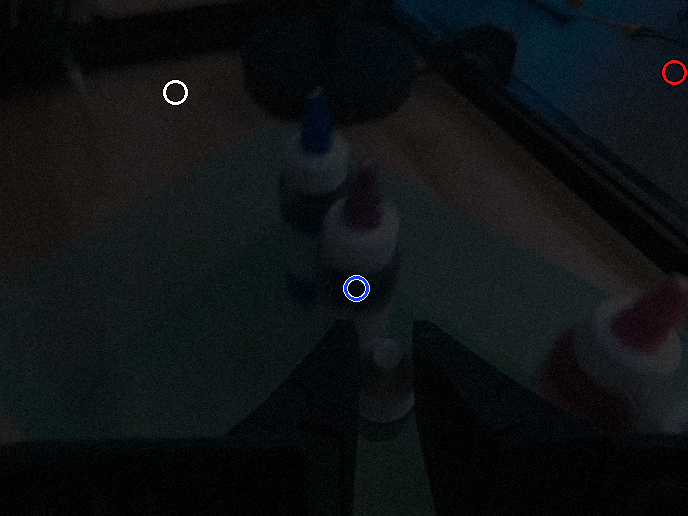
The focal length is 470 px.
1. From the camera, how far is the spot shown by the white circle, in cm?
40.1 centimetres
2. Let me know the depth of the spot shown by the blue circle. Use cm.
17.8 centimetres
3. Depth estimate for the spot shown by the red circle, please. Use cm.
227.4 centimetres
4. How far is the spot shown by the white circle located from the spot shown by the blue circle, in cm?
31.0 centimetres
